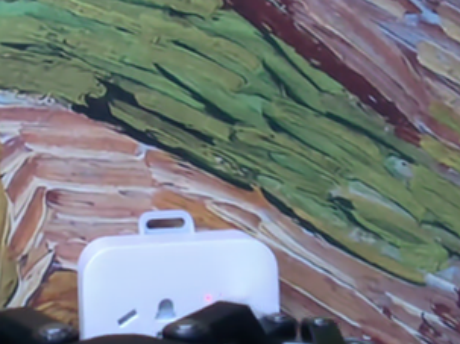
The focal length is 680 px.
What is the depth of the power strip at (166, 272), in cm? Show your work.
True size: about 7.2 cm
Edge pixels: (79, 276), (277, 268)
Size in pixels = sqrt((277 - 79)^2 + (276 - 268)^2) = 198 px
Depth = focal length * true size / size in pixels = 680 * 7.2 / 198 = 24.7 cm
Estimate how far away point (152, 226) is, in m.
0.273
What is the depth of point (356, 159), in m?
0.287
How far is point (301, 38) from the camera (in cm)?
28.4
